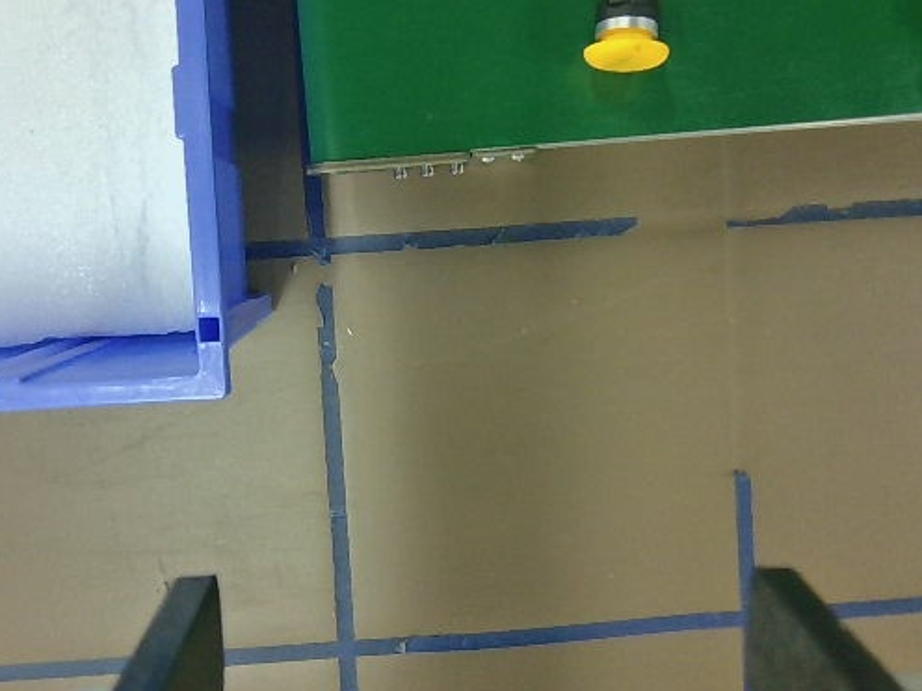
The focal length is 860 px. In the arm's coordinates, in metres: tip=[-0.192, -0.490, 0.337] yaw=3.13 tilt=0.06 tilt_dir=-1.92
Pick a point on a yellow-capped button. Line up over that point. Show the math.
Yellow-capped button: at (631, 49)
Spot straight below the gripper: (420, 354)
Offset right in the image ~ 0.098 m
Offset up in the image ~ 0.156 m
Image right, in the arm's axes = (cos(yaw), sin(yaw)) = (cos(3.13), sin(3.13)) = (-1.000, 0.012)
Image up, in the arm's axes = (-sin(yaw), cos(yaw)) = (-0.012, -1.000)
Move = offset right * image right + offset up * image up = 0.098 * (-1.000, 0.012) + 0.156 * (-0.012, -1.000) = (-0.100, -0.155) m
Target = tip + move = (-0.192, -0.490) + (-0.100, -0.155) = (-0.292, -0.645) m
Length of the move = sqrt((-0.100)**2 + (-0.155)**2) = 0.184 m
Lined up before moving (within 0.02 m)? 0.184 >= 0.02, so no
